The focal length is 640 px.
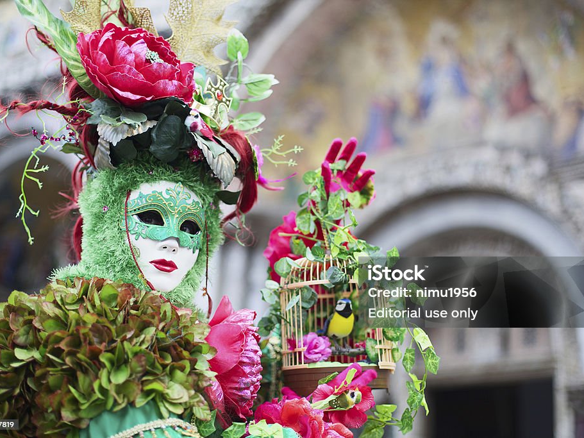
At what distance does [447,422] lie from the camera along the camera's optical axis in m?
5.50

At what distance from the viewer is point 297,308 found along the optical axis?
5.13 feet

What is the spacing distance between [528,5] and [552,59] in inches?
15.3

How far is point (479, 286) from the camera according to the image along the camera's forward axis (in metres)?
1.52

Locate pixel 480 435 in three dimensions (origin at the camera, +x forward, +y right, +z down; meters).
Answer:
(5.47, 1.62, 1.86)

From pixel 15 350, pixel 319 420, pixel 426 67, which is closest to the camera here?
pixel 15 350

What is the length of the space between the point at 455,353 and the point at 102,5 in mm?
3854

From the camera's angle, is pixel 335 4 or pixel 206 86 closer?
pixel 206 86

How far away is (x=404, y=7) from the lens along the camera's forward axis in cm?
439

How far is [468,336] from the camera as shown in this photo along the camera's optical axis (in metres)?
4.62

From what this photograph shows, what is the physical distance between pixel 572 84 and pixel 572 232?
961 mm

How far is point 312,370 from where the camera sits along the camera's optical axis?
147 cm

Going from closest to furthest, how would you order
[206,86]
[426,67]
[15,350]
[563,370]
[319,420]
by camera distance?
[15,350] → [319,420] → [206,86] → [563,370] → [426,67]

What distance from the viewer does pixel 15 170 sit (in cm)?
458

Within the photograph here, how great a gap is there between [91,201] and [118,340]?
1.48ft

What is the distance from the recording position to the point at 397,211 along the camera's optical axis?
4.49 meters

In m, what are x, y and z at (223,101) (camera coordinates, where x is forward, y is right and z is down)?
(1.51, -0.16, -0.28)

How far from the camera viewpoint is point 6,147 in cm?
441

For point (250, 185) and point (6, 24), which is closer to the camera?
point (250, 185)

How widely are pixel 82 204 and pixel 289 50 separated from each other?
121 inches

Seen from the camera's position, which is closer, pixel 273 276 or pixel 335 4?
pixel 273 276

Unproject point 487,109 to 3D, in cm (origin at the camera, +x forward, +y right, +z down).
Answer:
(431, 133, -74)

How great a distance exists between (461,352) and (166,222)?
147 inches
